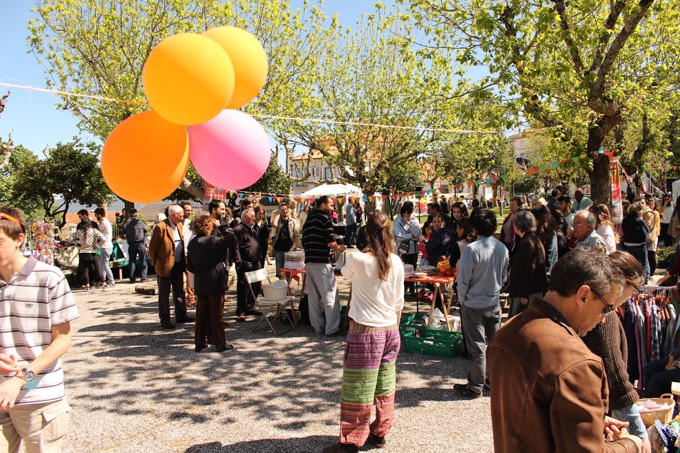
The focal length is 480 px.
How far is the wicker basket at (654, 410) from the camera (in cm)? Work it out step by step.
Opposite edges: (639, 411), (675, 403)
Real size ≈ 22.5 cm
Size in pixels = √((675 - 639)² + (411 - 403)²) = 37 px
Depth = focal length × real size / size in pixels = 480 × 22.5 / 37 = 291.9 cm
